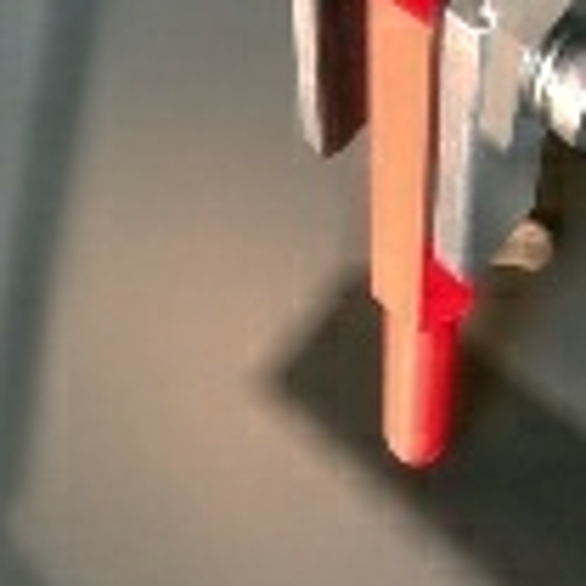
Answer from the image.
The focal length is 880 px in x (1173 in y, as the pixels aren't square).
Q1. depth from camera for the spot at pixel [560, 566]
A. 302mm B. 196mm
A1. B

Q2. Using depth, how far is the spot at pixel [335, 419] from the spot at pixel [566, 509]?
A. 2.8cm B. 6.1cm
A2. B

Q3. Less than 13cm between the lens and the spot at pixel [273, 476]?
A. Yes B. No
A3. B

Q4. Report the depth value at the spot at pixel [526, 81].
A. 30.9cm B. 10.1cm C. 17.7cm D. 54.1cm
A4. B

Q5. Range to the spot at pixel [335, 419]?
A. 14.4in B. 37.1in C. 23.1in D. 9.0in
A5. D

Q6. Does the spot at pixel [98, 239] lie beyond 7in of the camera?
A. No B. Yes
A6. B

